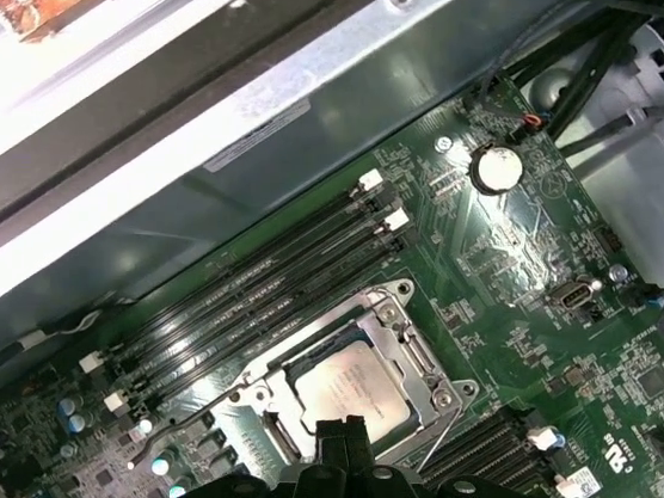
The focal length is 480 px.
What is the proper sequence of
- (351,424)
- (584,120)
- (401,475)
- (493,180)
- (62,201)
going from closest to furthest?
(62,201) < (401,475) < (351,424) < (493,180) < (584,120)

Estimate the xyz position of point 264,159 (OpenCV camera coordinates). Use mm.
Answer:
(-20, -26, 138)

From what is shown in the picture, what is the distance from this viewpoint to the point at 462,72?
0.638 ft

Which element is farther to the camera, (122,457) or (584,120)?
(584,120)

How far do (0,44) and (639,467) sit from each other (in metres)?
0.382

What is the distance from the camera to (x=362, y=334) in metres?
0.216

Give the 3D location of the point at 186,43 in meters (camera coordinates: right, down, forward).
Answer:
(-0.022, -0.031, 0.071)

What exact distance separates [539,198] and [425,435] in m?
0.122

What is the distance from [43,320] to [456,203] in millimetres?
178

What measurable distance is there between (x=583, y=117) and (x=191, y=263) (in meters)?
0.206

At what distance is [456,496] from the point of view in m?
0.104

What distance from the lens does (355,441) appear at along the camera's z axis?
0.135m

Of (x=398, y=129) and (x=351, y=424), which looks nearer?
(x=351, y=424)

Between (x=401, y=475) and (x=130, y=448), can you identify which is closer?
(x=401, y=475)

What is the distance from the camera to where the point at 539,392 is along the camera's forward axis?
8.75 inches

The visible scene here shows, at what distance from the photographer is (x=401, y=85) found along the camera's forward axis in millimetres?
151

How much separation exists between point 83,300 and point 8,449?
10.8 centimetres

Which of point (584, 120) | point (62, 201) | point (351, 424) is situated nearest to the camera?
point (62, 201)

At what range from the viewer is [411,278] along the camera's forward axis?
0.730ft

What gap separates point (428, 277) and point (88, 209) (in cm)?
17.2

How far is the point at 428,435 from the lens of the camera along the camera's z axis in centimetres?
21.8

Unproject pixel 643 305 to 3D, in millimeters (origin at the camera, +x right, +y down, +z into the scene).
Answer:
(136, 25, 210)

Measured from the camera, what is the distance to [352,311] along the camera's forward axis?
0.717ft
